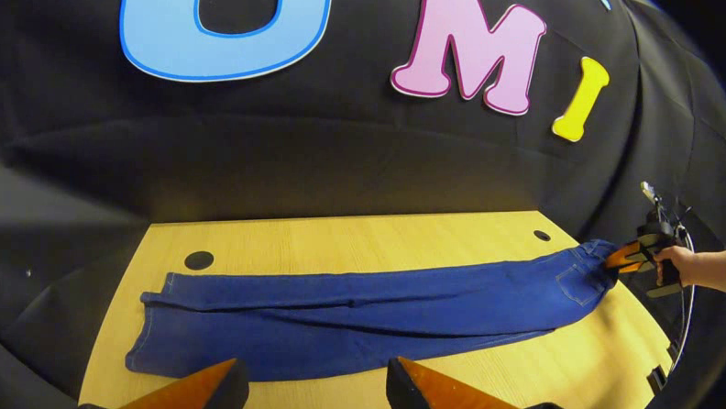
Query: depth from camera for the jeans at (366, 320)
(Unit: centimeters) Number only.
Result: 39.4
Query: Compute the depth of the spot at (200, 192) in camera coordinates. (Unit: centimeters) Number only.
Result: 48.7
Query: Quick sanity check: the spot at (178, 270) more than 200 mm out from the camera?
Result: Yes
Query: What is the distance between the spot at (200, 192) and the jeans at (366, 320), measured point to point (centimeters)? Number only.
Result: 39.2
